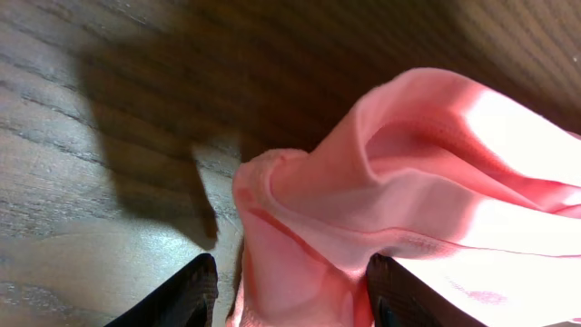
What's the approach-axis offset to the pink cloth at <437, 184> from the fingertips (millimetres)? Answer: roughly 14 mm
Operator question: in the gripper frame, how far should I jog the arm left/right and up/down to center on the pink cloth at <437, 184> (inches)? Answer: right 1.9 in / up 0.9 in
